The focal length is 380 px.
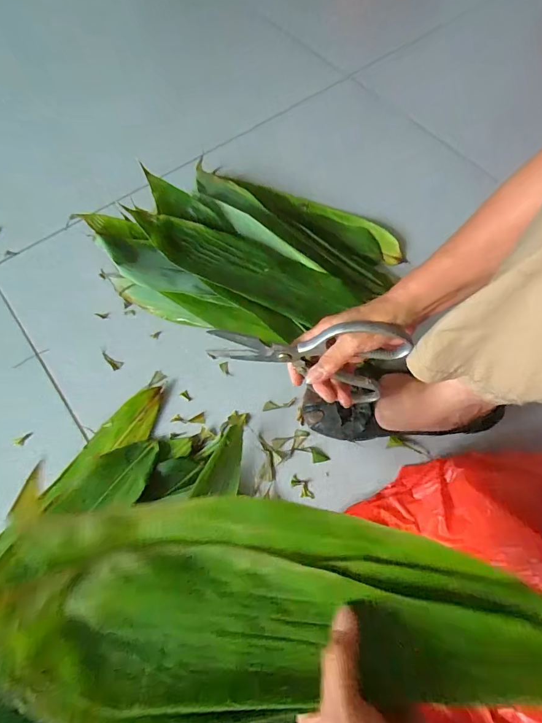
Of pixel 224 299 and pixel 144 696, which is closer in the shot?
pixel 144 696

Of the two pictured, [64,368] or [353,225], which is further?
[353,225]

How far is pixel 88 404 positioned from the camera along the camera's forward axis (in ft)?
1.71

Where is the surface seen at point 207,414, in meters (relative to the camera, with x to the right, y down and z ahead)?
(-0.086, 0.071, 0.513)

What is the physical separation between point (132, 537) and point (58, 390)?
1.098 ft

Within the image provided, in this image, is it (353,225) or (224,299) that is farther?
(353,225)

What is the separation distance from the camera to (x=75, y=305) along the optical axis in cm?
57.3

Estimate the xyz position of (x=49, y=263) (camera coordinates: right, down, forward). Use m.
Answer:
(-0.356, -0.158, 0.599)

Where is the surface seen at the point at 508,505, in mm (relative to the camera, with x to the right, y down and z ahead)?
(241, 145, 386)

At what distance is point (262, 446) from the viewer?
0.49 meters

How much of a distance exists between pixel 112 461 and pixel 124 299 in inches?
9.63

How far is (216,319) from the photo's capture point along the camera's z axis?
0.51 m

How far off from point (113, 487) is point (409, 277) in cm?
40.4

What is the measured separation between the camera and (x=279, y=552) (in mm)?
268

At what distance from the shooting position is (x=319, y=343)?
1.213 feet

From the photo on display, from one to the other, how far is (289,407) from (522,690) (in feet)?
1.11

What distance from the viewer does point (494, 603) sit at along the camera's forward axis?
25.9cm

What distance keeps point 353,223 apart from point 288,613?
21.83 inches

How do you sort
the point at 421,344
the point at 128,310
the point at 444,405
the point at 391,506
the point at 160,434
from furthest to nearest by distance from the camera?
the point at 128,310 → the point at 160,434 → the point at 391,506 → the point at 444,405 → the point at 421,344

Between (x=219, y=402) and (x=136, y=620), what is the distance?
292 mm

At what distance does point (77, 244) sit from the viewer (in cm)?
60.8

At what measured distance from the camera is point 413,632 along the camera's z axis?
26.1 cm

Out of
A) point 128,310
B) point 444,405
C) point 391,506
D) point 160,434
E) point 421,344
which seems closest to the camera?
point 421,344
